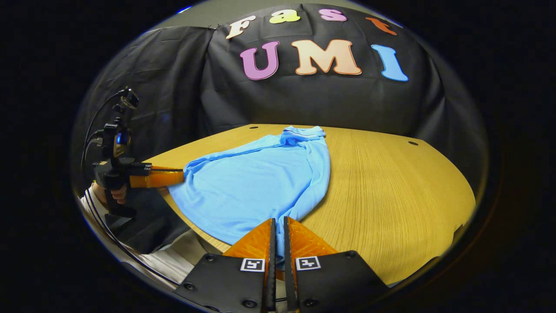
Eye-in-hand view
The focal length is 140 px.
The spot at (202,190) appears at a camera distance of 0.220 metres.
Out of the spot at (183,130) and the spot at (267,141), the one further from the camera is the spot at (183,130).
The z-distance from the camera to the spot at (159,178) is 0.198 metres.
